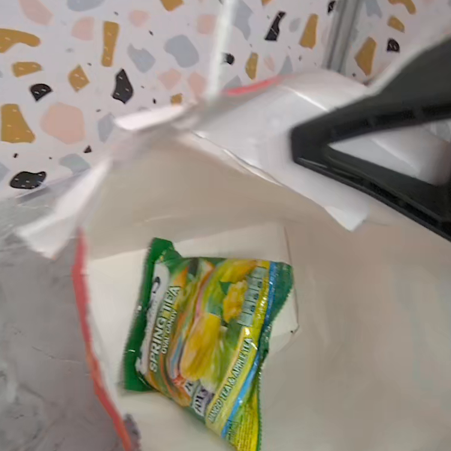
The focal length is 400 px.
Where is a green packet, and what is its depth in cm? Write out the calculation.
Position in the image: (211, 303)
Opposite edges: (129, 336), (262, 363)
Size in the image = sqrt((262 - 129)^2 + (363 - 336)^2) = 136 px
Real size ≈ 10.3 cm
Depth = focal length * real size / size in the image = 400 * 10.3 / 136 = 30.3 cm
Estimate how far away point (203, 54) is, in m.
0.598
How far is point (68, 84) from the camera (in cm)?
50.6
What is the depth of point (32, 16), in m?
0.438
